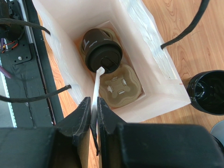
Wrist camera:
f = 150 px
the cardboard tray at (121, 85) lateral side = Right
gap fingertips the takeout coffee at (102, 52) = 19.0 cm
TCP to the cardboard tray at (121, 85) along tool axis = 17.7 cm
